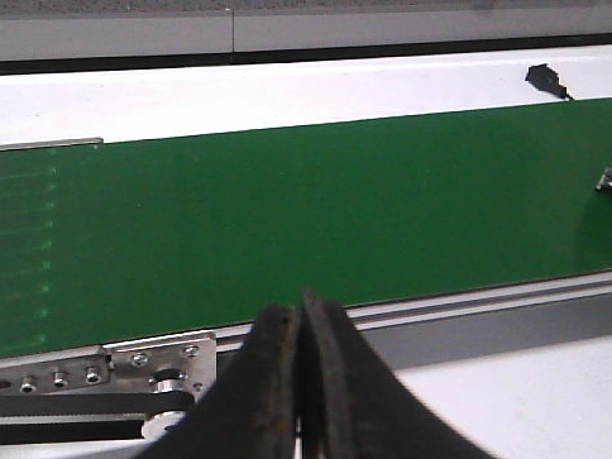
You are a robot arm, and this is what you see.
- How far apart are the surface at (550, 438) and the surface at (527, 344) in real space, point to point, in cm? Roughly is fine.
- around 6 cm
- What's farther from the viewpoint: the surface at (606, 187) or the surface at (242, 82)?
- the surface at (242, 82)
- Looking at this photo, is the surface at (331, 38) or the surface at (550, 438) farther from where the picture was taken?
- the surface at (331, 38)
